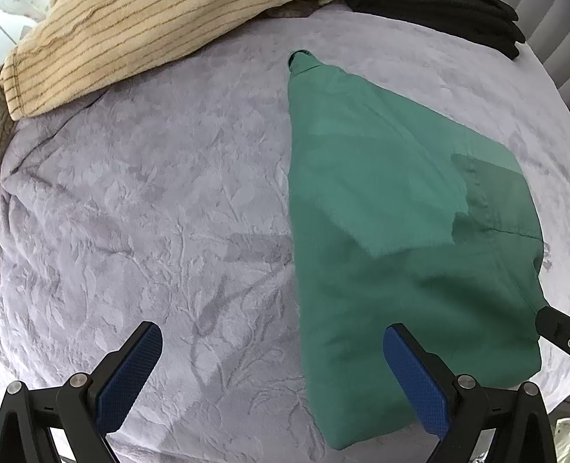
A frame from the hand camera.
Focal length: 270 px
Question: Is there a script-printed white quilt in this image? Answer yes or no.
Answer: No

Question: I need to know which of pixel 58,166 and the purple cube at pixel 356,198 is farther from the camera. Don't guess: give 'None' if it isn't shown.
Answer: None

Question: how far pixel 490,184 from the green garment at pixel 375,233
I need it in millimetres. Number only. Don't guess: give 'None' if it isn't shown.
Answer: 151

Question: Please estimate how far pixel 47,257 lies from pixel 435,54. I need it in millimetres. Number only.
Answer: 613

